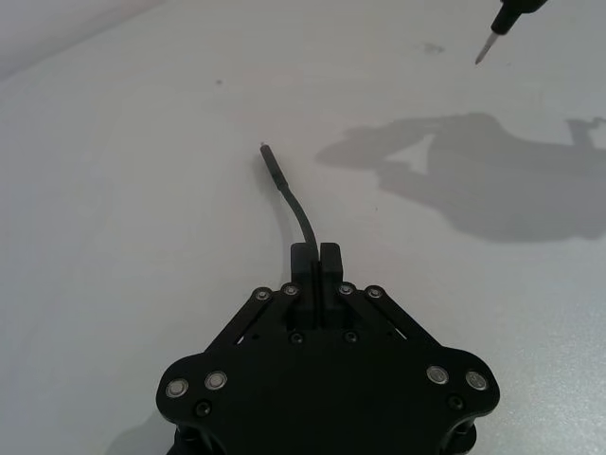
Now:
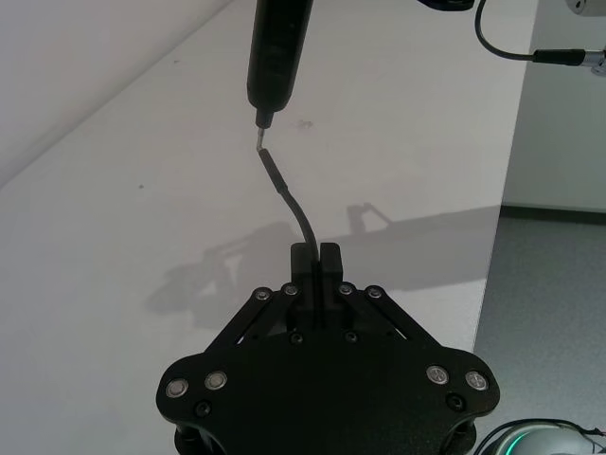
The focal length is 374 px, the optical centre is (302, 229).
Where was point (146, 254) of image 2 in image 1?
[228, 158]
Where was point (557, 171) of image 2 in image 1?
out of view
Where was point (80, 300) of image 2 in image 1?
[140, 196]
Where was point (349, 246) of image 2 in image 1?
[503, 196]
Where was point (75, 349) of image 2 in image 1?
[126, 251]
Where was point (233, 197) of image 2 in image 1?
[344, 113]
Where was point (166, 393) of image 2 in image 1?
on the gripper
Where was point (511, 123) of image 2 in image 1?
out of view
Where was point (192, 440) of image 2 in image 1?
on the gripper
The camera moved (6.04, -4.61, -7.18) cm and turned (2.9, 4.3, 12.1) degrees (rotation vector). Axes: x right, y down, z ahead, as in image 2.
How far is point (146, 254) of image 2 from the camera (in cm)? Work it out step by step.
Same point in image 1: (228, 158)
Lens distortion: small
With the camera's turn undone = (228, 158) rotated by (-2.9, -4.3, -12.1) degrees = (188, 196)
Parallax in y = 196 - 254 = -58 px
Pixels from centre = 196 - 229 = -33 px
Depth = (focal length × move down - pixels from centre × move ahead) / parallax = (374 × (-4.61) - (-33) × (-7.18)) / (-58) = (-1724.14 - 236.94) / (-58) = -1961.08 / (-58) = 33.8 cm
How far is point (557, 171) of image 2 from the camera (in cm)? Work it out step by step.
Same point in image 1: out of view, so can't triangulate
Depth by eye ≈ 117.2 cm
